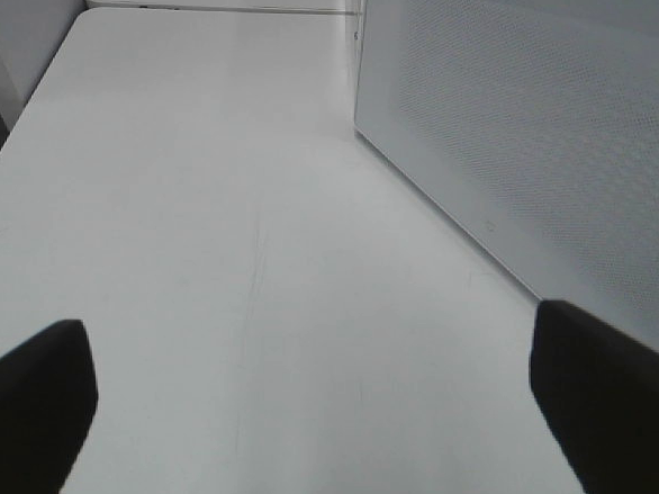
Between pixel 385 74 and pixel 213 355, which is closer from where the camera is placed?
pixel 213 355

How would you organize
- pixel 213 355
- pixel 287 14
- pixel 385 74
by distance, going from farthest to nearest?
pixel 287 14
pixel 385 74
pixel 213 355

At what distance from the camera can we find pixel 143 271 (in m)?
0.45

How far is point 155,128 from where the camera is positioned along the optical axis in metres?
0.56

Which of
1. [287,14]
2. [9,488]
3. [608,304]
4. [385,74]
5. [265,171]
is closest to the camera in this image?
[9,488]

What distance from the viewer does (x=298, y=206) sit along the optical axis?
1.634ft

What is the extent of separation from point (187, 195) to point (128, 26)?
12.18 inches

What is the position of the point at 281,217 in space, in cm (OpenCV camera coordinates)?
(-4.2, -2.6, 49.0)

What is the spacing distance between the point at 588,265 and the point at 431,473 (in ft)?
0.55

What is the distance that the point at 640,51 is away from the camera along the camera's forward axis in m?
0.28

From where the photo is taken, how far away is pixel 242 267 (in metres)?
0.46

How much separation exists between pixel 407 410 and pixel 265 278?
0.486ft

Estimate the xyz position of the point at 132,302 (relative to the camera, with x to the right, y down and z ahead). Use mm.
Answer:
(-153, 43, 432)

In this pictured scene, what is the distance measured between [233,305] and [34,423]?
13.24 inches

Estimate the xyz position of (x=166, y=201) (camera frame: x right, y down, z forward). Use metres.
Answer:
(-0.147, -0.041, 0.497)

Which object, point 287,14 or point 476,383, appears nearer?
point 476,383

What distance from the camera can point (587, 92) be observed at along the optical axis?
0.31m

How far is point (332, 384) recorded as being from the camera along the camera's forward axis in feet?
1.30

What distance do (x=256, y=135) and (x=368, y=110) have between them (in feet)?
0.39

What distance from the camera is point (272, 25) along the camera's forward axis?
68.6 centimetres

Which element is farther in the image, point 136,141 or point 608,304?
point 136,141

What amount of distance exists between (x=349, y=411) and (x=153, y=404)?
133 mm

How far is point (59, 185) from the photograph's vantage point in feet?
1.66
